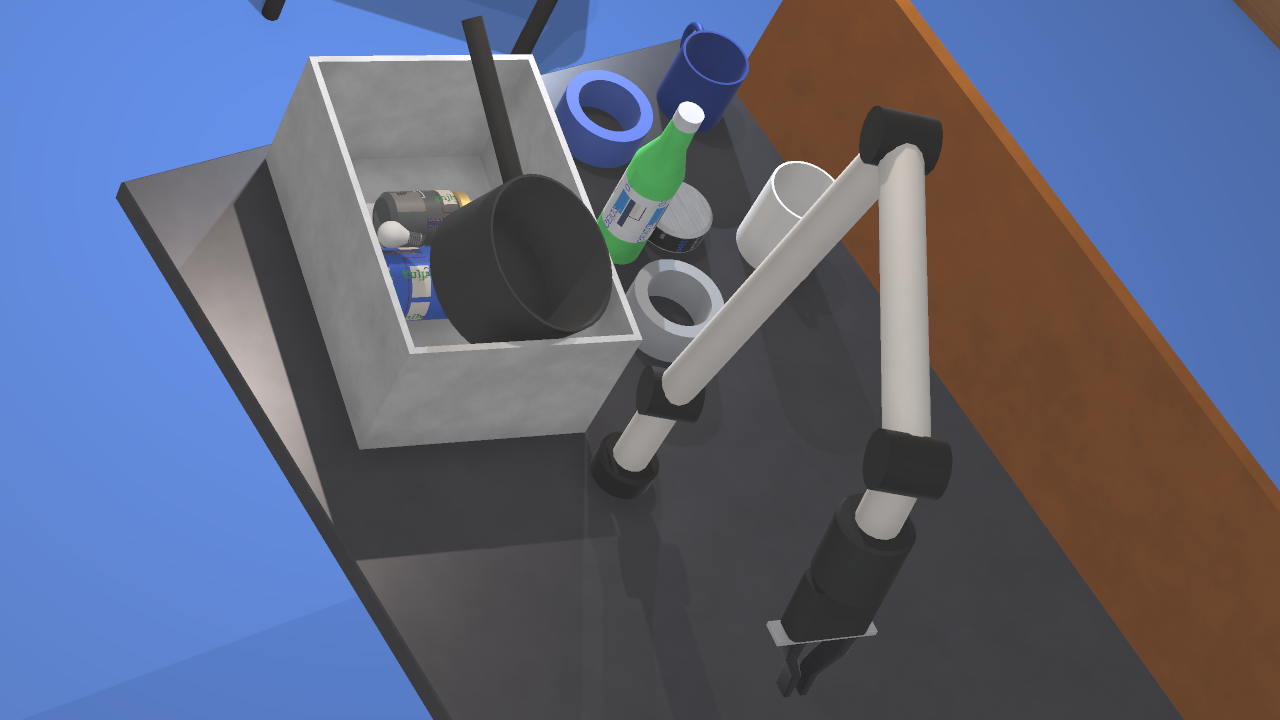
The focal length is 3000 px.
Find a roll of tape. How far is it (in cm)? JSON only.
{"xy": [611, 101], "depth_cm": 347.2}
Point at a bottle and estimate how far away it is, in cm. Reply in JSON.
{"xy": [648, 186], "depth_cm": 325.2}
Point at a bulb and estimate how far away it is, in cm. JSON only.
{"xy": [397, 235], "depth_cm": 315.4}
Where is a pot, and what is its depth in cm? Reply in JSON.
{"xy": [517, 242], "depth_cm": 315.3}
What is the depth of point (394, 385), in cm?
298.5
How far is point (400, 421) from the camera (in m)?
3.049
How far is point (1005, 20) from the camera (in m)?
5.234
